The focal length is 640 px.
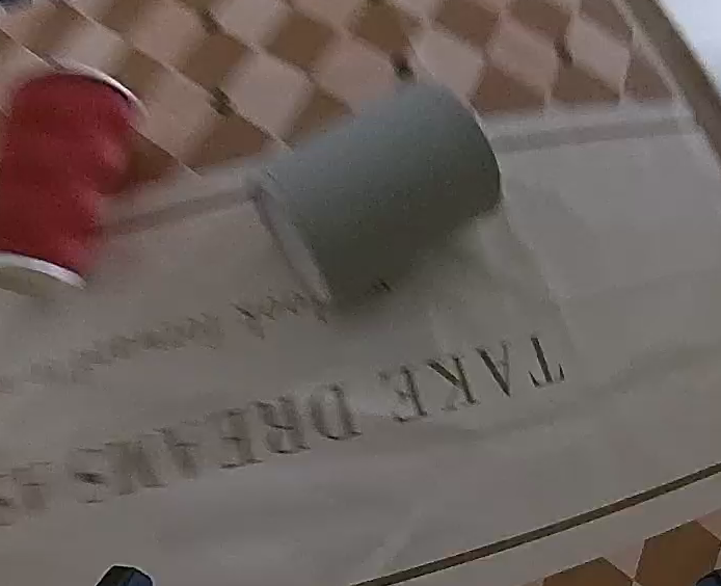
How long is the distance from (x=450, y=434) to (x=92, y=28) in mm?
398

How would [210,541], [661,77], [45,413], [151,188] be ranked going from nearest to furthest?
[210,541], [45,413], [151,188], [661,77]

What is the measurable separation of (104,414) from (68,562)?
3.25 inches

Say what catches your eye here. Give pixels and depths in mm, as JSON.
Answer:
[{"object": "red paper cup", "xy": [52, 181], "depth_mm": 313}, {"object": "grey ribbed cup", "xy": [384, 194], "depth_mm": 293}]

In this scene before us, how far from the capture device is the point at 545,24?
1.476 feet

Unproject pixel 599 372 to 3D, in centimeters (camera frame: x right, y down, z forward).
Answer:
(13.4, 4.2, 34.0)

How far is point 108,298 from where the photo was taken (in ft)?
1.151

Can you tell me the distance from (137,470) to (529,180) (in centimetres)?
28.5

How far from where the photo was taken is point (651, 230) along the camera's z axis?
37.9cm

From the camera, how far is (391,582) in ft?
0.962

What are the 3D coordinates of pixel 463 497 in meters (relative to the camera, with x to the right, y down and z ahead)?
(0.052, 0.103, 0.311)

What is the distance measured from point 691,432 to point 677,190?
0.548 ft

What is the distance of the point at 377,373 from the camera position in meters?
0.337

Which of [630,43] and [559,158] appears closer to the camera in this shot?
[559,158]

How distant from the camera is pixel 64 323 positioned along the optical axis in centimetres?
34.5

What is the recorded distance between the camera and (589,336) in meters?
0.349

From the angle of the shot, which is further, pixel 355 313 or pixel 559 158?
pixel 559 158

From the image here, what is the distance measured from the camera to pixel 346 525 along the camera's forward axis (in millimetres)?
304
